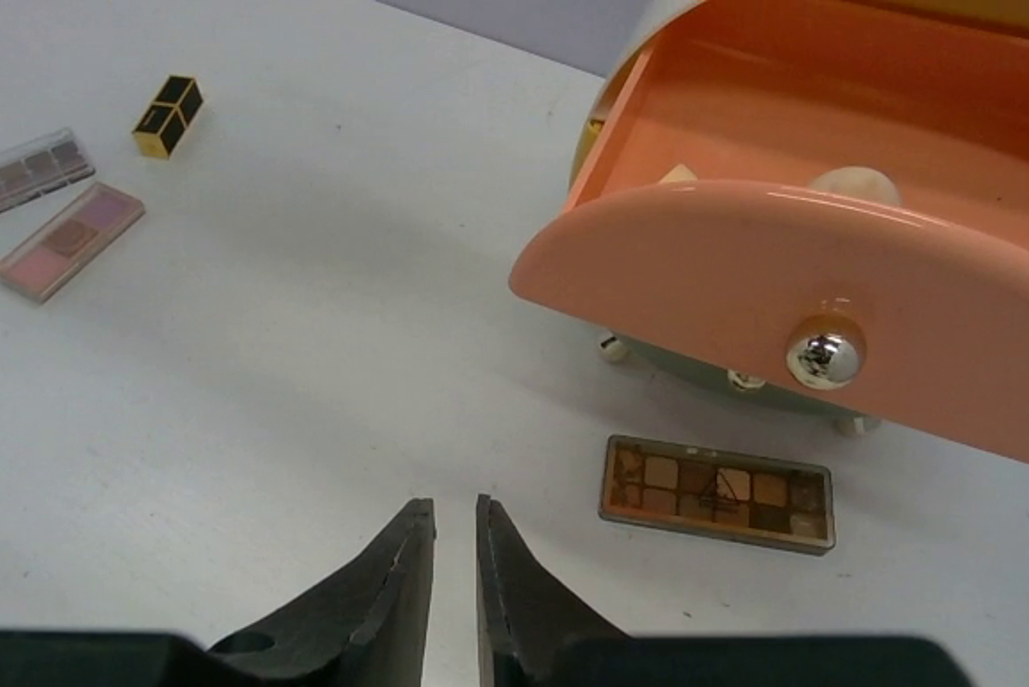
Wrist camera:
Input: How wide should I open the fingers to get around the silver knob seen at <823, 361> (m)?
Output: Around 0.021 meters across.
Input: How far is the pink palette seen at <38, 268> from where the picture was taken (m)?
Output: Around 0.487 meters.
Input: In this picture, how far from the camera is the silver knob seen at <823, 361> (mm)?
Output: That's 208 millimeters.
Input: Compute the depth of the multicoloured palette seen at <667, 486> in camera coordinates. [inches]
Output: The camera is 15.9 inches from the multicoloured palette seen at <667, 486>.
